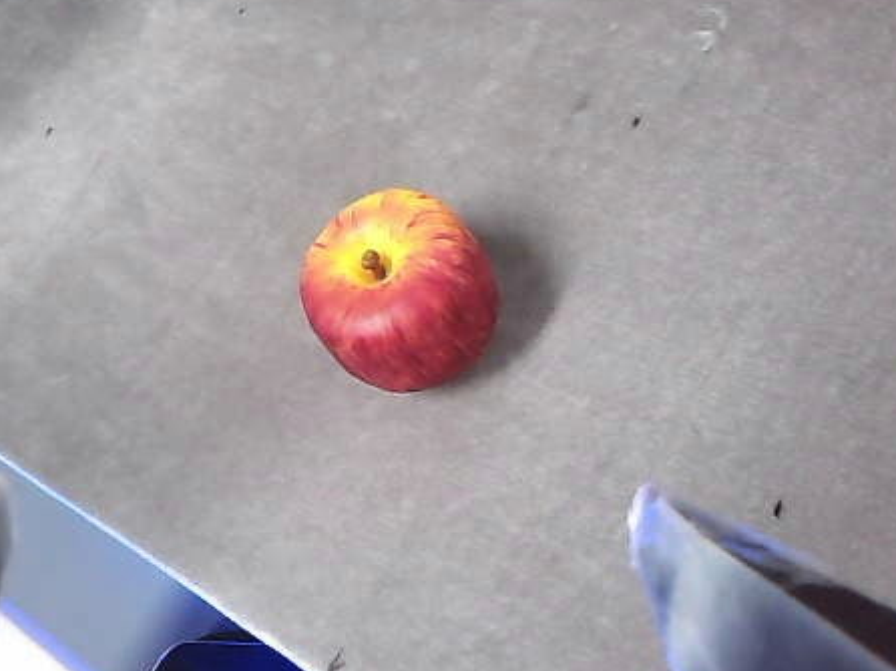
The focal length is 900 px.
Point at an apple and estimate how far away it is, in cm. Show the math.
Pixel: (400, 298)
Opposite edges: (337, 213), (463, 370)
Size in the image = sqrt((463 - 337)^2 + (370 - 213)^2) = 201 px
Actual size: about 7.4 cm
Depth = focal length * actual size / size in the image = 900 * 7.4 / 201 = 33.1 cm
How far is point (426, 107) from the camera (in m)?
0.42
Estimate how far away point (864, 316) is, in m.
0.32
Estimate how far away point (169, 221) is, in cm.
44.1
